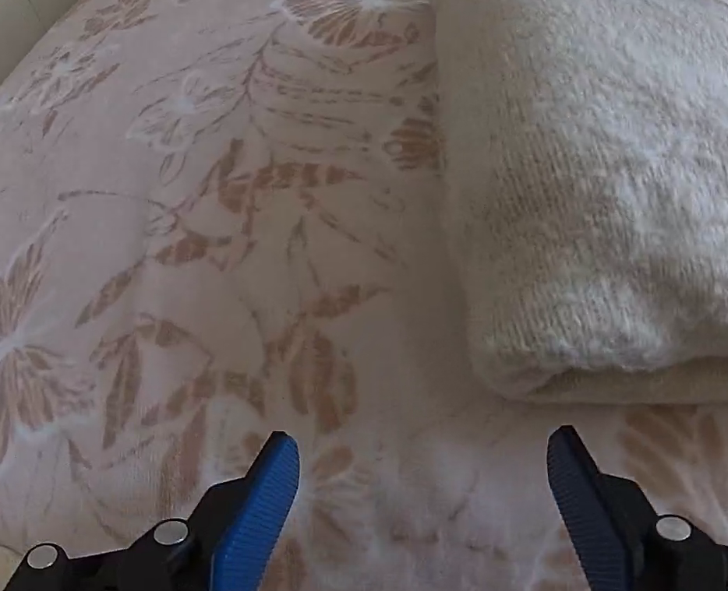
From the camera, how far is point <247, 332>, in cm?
Roughly 17.2 cm.
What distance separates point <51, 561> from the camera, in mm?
Roughly 63 mm.
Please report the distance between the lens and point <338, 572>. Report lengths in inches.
Roughly 5.2 in.
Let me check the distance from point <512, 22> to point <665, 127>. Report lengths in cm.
Roughly 7.1 cm.
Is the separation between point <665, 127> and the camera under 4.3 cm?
No.
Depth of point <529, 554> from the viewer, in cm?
Roughly 12.4 cm.
